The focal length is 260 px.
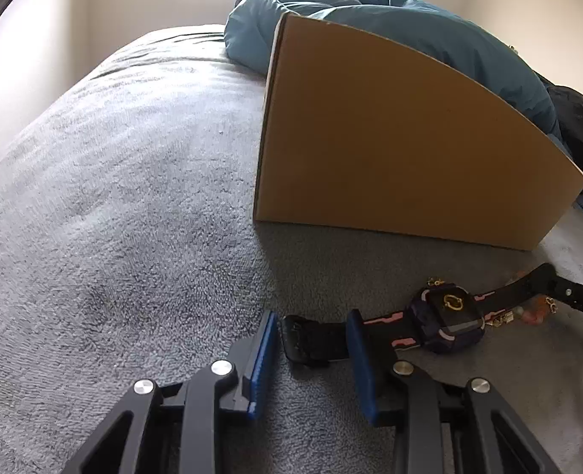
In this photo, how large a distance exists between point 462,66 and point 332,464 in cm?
62.2

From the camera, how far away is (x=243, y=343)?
0.090 metres

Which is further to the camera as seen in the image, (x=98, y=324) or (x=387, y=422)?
(x=98, y=324)

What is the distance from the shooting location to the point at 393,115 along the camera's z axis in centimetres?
10.3

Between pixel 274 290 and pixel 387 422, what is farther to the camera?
pixel 274 290

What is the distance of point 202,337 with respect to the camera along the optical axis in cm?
9.5

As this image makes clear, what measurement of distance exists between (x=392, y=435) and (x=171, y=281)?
11.6 cm

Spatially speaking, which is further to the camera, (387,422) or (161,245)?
(161,245)

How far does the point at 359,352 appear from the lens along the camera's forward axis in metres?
0.083

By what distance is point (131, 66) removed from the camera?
403mm

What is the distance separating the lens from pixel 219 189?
160 mm

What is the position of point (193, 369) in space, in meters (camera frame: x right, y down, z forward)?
(-0.038, 0.049, 0.084)

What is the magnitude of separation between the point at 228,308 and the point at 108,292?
0.194ft

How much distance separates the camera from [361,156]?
120 mm

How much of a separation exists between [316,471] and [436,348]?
0.081m

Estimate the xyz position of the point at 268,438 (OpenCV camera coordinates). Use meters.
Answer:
(-0.009, 0.069, 0.071)

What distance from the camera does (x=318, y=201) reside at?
0.142 meters

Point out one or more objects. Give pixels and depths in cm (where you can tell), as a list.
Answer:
- tall cardboard box [392, 140]: 11.3 cm
- small gold ring [452, 303]
- grey blanket [116, 225]: 12.3 cm
- teal duvet [350, 9]
